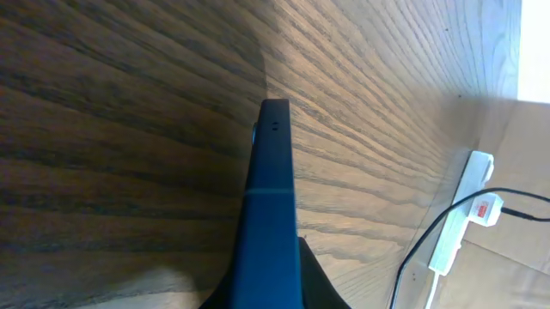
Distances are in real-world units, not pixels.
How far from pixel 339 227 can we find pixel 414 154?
10.8 cm

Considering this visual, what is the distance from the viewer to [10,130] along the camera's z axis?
0.052 m

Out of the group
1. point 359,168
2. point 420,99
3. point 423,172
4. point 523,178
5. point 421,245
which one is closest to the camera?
point 359,168

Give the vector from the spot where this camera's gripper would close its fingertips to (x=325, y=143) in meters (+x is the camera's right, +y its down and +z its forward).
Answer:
(0.023, -0.039, 0.034)

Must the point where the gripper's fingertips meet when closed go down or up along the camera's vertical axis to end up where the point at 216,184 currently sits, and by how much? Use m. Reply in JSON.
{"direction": "up", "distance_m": 0.024}

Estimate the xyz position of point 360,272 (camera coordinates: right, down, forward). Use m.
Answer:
(0.065, 0.091, 0.215)

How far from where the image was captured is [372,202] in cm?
19.1

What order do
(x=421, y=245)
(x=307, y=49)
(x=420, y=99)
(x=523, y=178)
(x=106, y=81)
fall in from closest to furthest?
1. (x=106, y=81)
2. (x=307, y=49)
3. (x=420, y=99)
4. (x=421, y=245)
5. (x=523, y=178)

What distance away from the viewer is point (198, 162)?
0.273 feet

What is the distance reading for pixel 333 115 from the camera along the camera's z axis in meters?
0.127

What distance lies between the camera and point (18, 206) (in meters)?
0.056

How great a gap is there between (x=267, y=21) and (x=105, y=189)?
0.217 ft

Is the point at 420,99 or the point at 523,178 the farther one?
the point at 523,178

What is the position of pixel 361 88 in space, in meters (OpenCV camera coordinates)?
(0.041, -0.033, 0.137)

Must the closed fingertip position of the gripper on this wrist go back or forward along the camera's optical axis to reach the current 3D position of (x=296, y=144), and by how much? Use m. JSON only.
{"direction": "forward", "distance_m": 0.019}

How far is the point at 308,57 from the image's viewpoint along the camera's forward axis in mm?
104

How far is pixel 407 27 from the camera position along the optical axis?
0.511 feet

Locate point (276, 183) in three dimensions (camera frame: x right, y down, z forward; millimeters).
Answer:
(0, 6, 64)

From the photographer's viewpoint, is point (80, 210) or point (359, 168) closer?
point (80, 210)

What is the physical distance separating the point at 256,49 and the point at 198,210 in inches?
2.12

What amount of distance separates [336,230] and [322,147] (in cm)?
6.1

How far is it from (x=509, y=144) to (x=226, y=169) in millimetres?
897

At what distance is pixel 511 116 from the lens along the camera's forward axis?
0.719 metres

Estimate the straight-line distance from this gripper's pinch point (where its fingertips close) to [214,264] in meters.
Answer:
0.022

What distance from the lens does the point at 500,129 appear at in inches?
24.81

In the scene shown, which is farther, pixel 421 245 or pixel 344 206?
pixel 421 245
